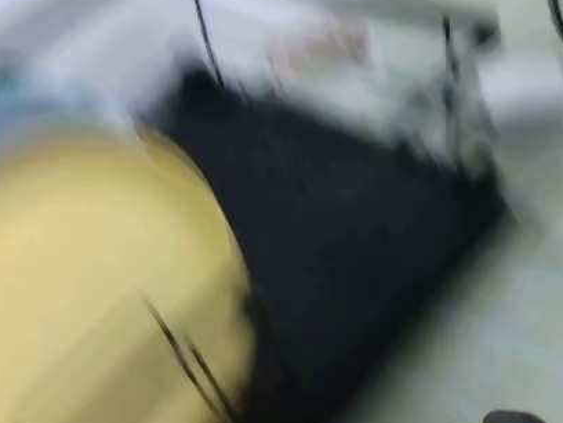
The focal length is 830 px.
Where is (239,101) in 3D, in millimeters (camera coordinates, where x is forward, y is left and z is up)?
(714, 36, 93)

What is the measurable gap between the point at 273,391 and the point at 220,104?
30.9 cm

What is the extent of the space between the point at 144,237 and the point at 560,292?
9.43 inches

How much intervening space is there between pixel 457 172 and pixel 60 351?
0.297m

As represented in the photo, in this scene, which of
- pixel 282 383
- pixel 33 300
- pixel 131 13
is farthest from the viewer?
pixel 131 13

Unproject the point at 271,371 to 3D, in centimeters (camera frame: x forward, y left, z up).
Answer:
(48.2, 0.6, -9.3)

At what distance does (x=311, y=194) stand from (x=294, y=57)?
20.5cm

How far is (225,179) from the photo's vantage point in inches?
25.38

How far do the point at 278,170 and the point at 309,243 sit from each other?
0.092m

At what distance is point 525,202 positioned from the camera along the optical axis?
538 millimetres

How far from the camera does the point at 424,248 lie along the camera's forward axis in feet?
1.646

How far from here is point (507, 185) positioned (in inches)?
21.82

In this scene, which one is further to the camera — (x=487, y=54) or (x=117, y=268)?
(x=487, y=54)

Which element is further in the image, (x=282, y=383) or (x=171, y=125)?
(x=171, y=125)

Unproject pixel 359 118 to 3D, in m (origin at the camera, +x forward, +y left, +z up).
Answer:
(0.670, -0.062, 0.074)

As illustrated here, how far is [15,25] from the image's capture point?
22.28 inches

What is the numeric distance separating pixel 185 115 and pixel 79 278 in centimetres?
33.0

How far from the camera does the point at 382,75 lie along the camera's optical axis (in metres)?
0.708

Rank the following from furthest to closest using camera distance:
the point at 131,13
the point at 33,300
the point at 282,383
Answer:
the point at 131,13 → the point at 282,383 → the point at 33,300

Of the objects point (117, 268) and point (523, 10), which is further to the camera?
point (523, 10)

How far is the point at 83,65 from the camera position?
61.1 centimetres

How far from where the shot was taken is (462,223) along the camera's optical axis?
0.506 meters

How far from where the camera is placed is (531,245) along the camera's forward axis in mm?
509
